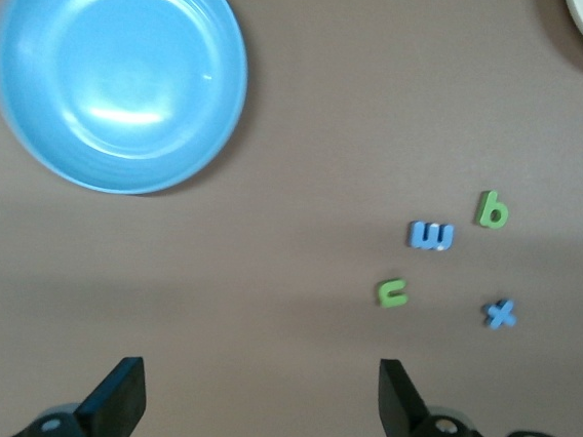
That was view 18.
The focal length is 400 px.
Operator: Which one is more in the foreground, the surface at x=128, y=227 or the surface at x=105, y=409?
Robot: surface at x=105, y=409
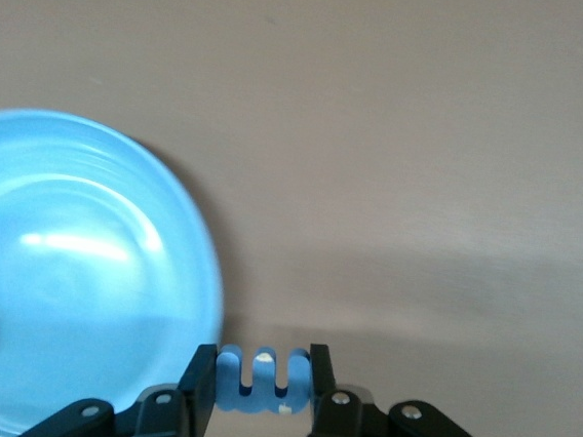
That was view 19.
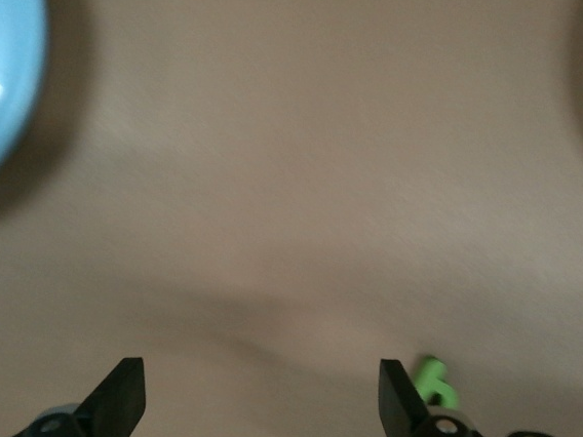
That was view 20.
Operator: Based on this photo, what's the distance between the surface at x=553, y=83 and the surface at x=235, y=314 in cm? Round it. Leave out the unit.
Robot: 21
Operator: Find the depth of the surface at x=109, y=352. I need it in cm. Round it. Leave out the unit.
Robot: 21
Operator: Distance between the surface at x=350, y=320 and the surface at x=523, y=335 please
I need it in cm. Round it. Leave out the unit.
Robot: 10
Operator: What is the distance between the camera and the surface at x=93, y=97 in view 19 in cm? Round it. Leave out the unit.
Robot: 23
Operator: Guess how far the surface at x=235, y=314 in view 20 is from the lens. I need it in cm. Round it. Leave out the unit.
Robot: 21
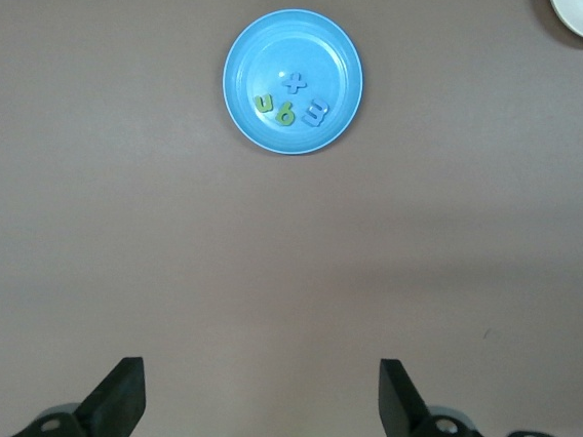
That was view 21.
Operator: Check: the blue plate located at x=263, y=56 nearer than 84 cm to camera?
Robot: yes
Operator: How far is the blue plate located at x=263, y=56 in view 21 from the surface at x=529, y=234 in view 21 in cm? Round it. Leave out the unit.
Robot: 49
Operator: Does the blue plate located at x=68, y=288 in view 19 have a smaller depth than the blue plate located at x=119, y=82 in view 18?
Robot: yes
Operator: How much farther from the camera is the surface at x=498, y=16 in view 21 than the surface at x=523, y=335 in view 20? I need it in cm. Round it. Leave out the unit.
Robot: 36
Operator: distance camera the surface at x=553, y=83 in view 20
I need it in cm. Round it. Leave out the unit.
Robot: 21
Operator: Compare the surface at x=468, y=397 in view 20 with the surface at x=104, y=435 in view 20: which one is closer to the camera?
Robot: surface at x=104, y=435 in view 20
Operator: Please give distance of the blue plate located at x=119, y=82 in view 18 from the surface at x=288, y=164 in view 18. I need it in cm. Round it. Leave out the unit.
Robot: 16
